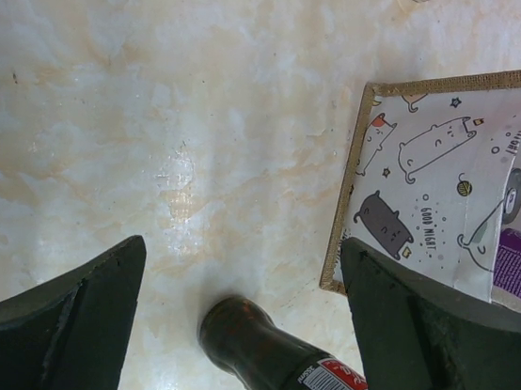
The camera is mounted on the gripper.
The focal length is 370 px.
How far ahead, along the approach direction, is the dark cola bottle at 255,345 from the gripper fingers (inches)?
0.3
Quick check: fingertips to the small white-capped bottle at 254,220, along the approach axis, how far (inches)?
No small white-capped bottle in view.
